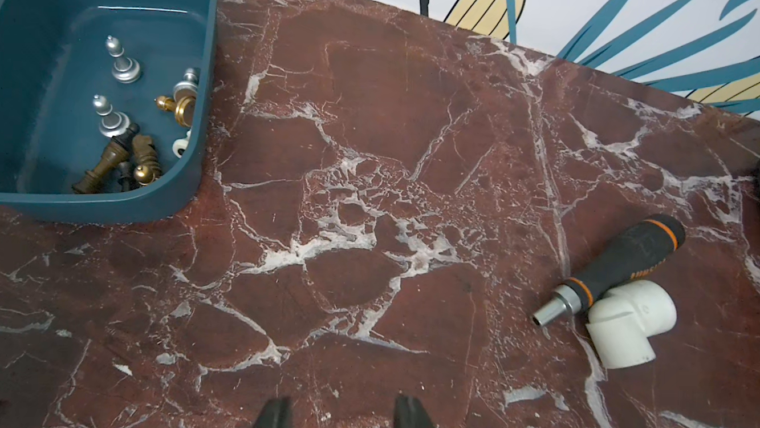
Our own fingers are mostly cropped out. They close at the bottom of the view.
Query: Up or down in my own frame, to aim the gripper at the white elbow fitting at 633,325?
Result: Down.
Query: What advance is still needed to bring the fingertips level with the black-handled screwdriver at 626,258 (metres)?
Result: 0.197 m.
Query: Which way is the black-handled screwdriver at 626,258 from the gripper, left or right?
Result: Right.
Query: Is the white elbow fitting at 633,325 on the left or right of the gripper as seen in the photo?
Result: Right.
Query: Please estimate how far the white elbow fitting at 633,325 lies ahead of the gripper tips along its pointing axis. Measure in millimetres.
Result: 153 mm.
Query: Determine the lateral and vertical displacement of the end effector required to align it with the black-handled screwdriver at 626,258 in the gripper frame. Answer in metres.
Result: Right 0.230 m and down 0.092 m.
